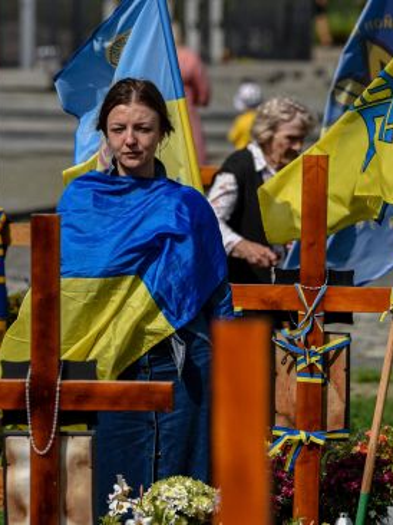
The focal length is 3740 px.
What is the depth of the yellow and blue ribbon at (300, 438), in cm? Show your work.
Endpoints: (271, 433), (349, 437)
Real span ≈ 24.9 cm
Span in pixels = √((349 - 271)² + (437 - 433)²) = 78 px
Distance from the camera = focal length × real span / span in pixels = 3740 × 24.9 / 78 = 1193.9 cm
